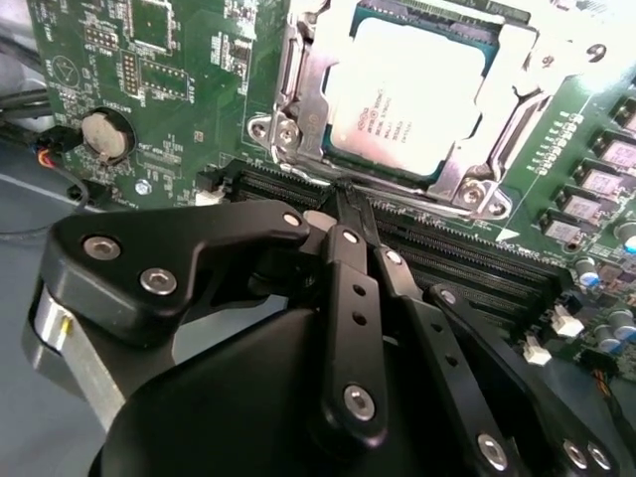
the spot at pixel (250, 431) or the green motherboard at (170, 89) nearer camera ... spot at pixel (250, 431)
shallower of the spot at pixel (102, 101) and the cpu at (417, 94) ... cpu at (417, 94)
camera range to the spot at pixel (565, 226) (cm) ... 13.7
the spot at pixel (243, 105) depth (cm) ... 14.9
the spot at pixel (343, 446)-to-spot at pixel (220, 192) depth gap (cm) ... 10.0
